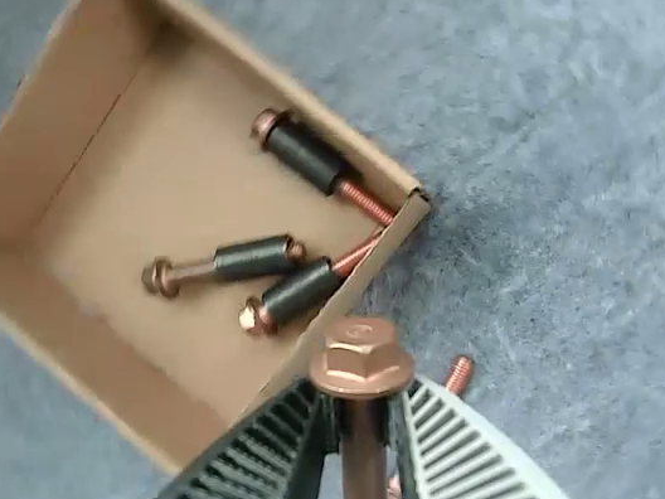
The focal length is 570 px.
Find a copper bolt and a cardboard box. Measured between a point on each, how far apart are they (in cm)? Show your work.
Copper bolt: at (363, 366), depth ≈ 11.0 cm
Cardboard box: at (122, 160), depth ≈ 27.7 cm
Difference in the image plane ≈ 14.5 cm
Depth difference = 27.7 - 11.0 = 16.7 cm
Straight-line distance = √(difference in the image plane² + depth difference²) = √(14.5² + 16.7²) = 22.1 cm
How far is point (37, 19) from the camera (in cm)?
28.1
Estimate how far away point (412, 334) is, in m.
0.259
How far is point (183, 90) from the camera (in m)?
0.269
